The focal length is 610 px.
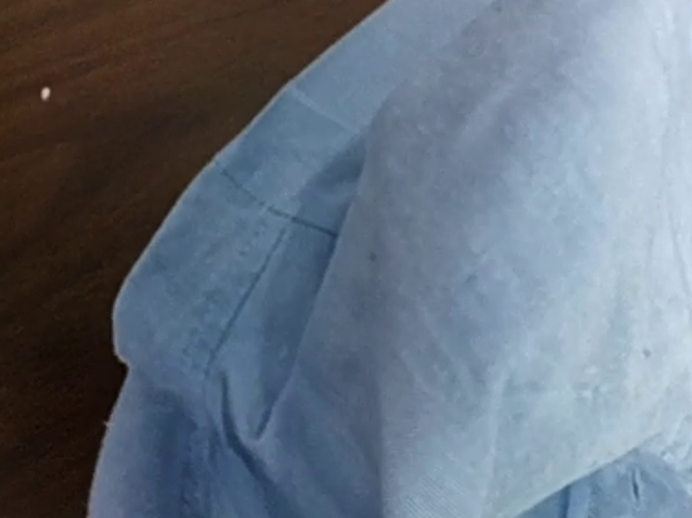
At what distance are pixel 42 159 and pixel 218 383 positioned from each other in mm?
72

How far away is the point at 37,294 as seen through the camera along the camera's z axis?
0.139 metres

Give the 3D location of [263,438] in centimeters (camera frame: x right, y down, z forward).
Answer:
(-1.9, 4.1, 13.6)

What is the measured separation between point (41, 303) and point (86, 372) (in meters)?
0.020

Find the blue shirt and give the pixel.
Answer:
[596, 250]

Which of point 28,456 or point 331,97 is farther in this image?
point 331,97

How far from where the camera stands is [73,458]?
13.4cm

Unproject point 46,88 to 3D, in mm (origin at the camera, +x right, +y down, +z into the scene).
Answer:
(-80, -44, 146)

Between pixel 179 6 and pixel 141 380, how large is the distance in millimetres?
98

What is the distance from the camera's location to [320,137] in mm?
152

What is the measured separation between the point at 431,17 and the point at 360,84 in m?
0.032

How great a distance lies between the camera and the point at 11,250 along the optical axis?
5.46 inches

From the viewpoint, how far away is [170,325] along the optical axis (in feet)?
0.460

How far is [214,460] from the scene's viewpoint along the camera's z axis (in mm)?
136

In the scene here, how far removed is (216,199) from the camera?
14.7 cm

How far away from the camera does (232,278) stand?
0.470 feet
